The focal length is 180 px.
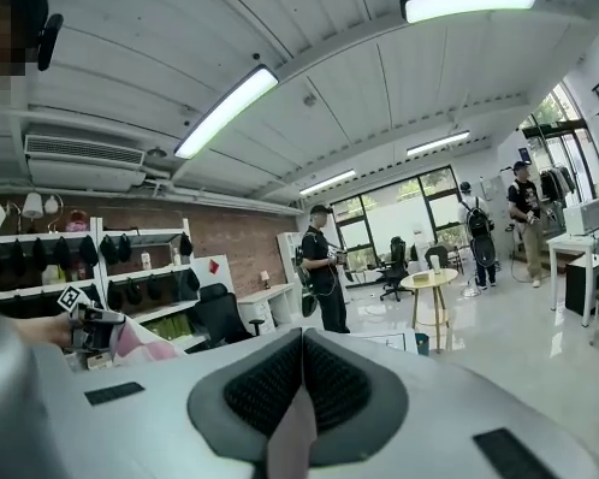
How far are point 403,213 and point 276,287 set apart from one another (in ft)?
13.97

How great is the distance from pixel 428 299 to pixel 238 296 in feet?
12.48

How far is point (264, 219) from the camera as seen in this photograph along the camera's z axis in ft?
16.41

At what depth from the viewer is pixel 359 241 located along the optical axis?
5759 millimetres

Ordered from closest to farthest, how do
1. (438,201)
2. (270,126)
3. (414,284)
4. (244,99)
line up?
(244,99) → (414,284) → (270,126) → (438,201)

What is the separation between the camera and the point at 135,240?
6.243 ft

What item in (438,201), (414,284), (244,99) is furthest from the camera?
(438,201)

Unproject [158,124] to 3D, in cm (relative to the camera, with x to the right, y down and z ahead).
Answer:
(-167.9, -136.2, 165.9)

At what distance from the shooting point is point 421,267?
442.0 cm

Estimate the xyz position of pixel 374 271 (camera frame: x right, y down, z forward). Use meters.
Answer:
(2.284, 0.971, 5.296)

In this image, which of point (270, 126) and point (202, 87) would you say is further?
point (270, 126)

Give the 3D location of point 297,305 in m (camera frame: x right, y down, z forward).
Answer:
(-0.045, 1.525, 4.122)

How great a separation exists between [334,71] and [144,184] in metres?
3.06

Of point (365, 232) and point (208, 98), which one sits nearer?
point (208, 98)

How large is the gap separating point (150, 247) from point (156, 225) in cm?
39.6

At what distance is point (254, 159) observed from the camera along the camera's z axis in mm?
3132

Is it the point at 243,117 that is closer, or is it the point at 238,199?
the point at 243,117

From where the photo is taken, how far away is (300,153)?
328.8 cm

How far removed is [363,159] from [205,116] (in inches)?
147.27

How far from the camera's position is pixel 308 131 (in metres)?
2.67

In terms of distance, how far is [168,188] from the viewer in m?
2.46

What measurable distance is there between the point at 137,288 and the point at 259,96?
226.4 centimetres

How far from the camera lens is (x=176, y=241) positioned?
2.53m
